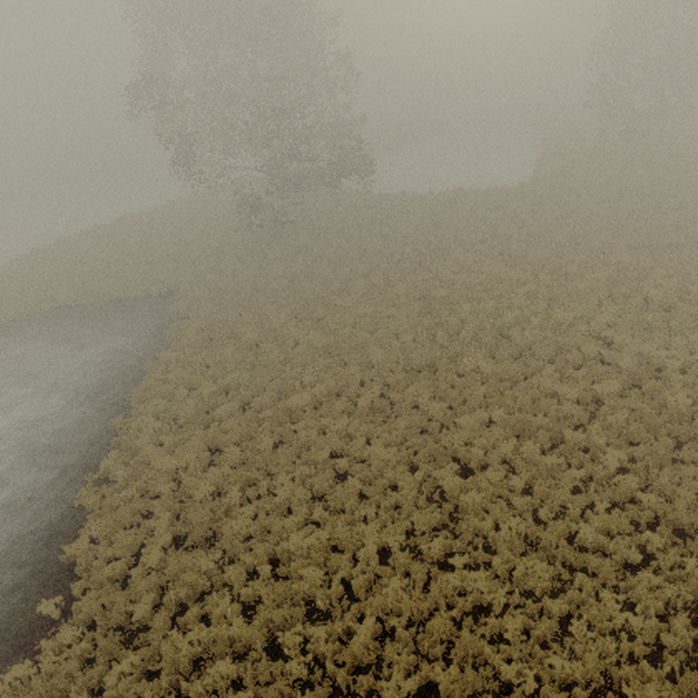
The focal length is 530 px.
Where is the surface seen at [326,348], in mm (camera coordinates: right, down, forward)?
(-741, -56, 20809)

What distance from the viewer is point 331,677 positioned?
1001cm

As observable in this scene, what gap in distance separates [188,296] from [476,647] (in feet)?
75.5

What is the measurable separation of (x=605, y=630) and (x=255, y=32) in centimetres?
3101

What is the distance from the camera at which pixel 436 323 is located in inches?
794

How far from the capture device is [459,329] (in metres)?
19.6

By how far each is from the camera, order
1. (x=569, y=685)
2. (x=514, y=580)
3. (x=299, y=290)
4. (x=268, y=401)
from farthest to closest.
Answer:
(x=299, y=290) → (x=268, y=401) → (x=514, y=580) → (x=569, y=685)

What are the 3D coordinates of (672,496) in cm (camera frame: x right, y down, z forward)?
(714, 325, 1095)

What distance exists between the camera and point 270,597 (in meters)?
11.4

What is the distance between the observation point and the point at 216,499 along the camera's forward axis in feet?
46.7

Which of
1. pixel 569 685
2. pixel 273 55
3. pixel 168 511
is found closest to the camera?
pixel 569 685

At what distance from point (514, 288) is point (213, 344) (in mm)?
12561

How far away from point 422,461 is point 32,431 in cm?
1465

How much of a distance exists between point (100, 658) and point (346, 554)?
5036mm

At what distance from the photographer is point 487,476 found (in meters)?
12.9

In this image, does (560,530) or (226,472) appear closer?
(560,530)

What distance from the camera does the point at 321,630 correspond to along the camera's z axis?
10.3 metres

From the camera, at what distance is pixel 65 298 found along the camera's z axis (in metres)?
31.9

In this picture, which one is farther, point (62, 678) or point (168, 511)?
point (168, 511)

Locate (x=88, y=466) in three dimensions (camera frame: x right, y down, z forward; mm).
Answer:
(-7885, 3598, 17849)

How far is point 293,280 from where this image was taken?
2790 centimetres

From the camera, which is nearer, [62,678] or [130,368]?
[62,678]
